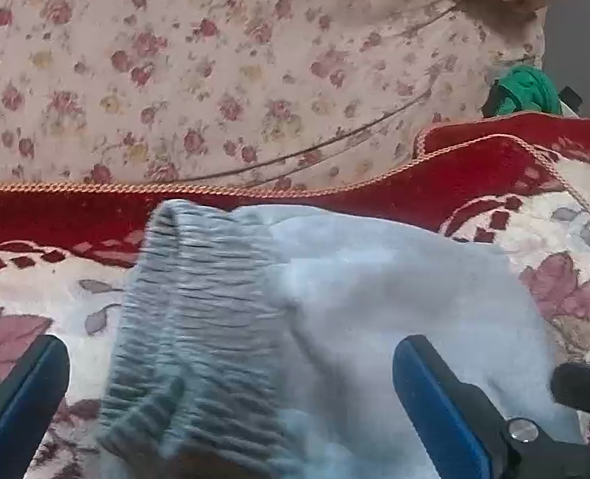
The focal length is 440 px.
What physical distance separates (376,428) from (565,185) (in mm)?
464

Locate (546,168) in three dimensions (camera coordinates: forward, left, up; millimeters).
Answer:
(504, -339, 87)

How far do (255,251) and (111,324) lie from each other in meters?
0.19

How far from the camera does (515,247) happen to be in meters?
0.46

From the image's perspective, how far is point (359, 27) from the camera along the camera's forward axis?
1.904ft

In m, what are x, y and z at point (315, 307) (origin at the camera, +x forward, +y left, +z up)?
(0.175, -0.008, -0.028)

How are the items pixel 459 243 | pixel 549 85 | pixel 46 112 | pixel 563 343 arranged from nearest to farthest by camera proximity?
pixel 459 243, pixel 563 343, pixel 46 112, pixel 549 85

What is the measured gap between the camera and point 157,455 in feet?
0.41

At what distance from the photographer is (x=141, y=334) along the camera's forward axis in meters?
0.17

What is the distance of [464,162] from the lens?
549 mm

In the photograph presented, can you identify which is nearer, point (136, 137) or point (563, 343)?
point (563, 343)

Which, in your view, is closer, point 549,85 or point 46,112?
point 46,112

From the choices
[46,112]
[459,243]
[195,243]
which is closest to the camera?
[195,243]

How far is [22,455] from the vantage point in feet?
0.24

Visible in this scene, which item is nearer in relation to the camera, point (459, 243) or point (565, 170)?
point (459, 243)

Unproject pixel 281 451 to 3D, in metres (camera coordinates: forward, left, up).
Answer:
(0.137, 0.002, -0.073)

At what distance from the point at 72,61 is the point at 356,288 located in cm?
42.4

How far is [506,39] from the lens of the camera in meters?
0.66

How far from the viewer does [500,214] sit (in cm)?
48.8

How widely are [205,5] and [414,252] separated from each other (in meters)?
0.42

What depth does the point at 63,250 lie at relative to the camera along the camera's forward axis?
0.38 m

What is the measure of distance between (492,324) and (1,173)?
1.602 feet

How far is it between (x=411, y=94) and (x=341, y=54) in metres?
0.12
